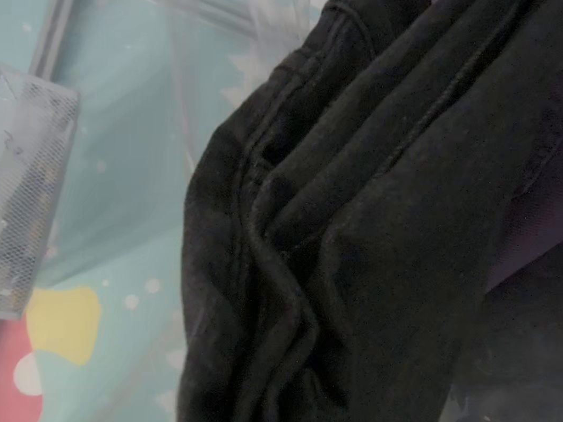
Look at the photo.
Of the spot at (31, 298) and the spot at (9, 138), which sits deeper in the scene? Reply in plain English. The farther one is the spot at (31, 298).
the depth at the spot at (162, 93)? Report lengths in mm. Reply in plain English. 584 mm, roughly.
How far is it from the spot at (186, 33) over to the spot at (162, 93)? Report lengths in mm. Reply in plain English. About 111 mm.
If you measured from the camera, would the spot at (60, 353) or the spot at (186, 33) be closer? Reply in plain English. The closer one is the spot at (60, 353).
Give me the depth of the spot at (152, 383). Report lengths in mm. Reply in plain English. It's about 533 mm away.
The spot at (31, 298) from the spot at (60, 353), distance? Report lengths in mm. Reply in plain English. Somewhere around 86 mm.
